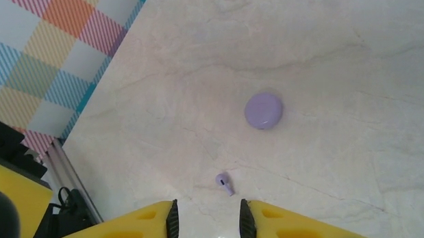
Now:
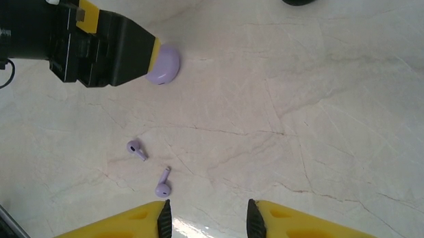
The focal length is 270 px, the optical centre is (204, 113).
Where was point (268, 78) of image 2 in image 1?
[374, 150]
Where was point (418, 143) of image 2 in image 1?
out of view
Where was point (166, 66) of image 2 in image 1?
[269, 114]
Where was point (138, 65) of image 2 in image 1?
moved
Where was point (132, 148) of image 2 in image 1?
[222, 182]
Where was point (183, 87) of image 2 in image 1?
[280, 136]
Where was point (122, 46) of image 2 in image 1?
moved
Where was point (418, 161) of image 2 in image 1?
out of view
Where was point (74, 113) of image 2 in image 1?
[168, 133]
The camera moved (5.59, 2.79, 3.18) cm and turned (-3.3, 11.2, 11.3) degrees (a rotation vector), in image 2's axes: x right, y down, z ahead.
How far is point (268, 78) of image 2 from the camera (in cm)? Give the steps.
In image 1: (374, 150)
Lens distortion: small
Without the rotation = (374, 150) rotated by (3.3, -11.2, -11.3) degrees = (310, 106)
Shift in x = 310 - 268 = 42 px
Pixels from centre = 310 - 204 = 106 px
Depth = (focal length * move right - pixels from centre * move ahead) / shift = (270 * 5.59 - 106 * 3.18) / 42 = (1509.3 - 337.08) / 42 = 1172.22 / 42 = 27.9 cm
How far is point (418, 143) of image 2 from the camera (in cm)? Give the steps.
In image 1: out of view, so can't triangulate
Depth: about 20.5 cm
